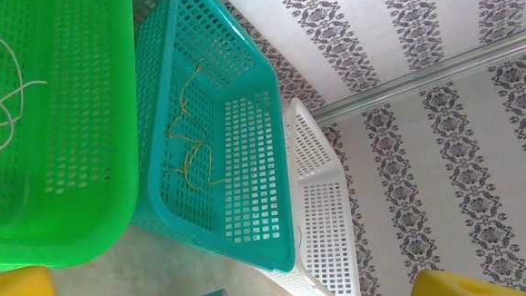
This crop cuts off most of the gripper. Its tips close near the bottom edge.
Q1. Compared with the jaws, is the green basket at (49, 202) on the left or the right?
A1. left

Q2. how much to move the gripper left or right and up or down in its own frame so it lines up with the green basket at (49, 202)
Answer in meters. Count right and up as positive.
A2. -0.149, -0.089

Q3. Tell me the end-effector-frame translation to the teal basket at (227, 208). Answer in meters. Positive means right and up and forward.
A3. -0.007, -0.226, 0.368

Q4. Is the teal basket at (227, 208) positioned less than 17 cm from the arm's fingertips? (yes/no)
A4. No

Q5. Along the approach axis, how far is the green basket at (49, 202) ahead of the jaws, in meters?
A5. 0.173

